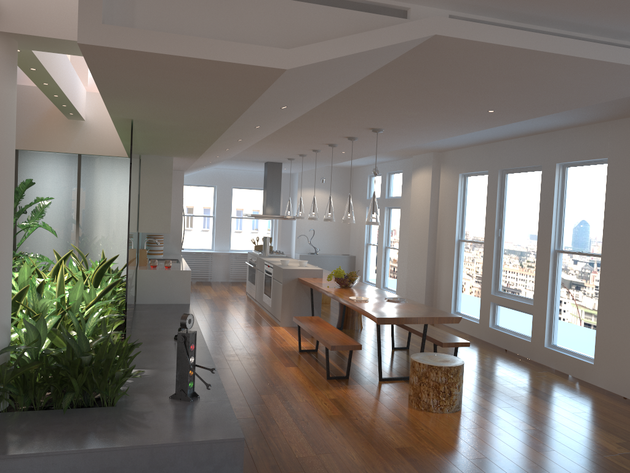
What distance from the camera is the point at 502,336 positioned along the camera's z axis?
7.10 m

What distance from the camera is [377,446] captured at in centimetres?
386

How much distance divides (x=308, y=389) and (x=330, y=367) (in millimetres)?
803

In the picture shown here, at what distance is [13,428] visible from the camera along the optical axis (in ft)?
9.79

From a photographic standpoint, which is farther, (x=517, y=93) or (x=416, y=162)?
(x=416, y=162)

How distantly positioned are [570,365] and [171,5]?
5480 millimetres

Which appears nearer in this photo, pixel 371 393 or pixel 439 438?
pixel 439 438

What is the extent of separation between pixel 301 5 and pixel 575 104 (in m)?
2.48

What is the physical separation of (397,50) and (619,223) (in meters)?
3.73

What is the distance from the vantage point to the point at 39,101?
704 centimetres

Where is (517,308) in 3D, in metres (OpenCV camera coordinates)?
(2.54, 0.91, 6.83)

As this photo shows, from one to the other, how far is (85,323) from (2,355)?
99cm

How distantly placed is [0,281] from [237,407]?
210 centimetres

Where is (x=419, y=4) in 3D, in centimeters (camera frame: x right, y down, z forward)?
(53, -118, 277)

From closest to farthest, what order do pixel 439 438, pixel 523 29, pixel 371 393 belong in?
pixel 523 29
pixel 439 438
pixel 371 393

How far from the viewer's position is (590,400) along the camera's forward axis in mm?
5113

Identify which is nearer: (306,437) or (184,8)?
(184,8)

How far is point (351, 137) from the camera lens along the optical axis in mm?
6267

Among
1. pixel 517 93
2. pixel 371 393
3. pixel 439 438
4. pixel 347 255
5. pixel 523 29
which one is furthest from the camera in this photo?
pixel 347 255

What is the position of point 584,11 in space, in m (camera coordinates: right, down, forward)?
(1.36, -1.14, 2.76)

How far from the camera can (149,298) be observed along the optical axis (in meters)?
7.00

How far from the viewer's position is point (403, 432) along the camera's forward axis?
4.14m

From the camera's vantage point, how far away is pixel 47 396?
358 centimetres
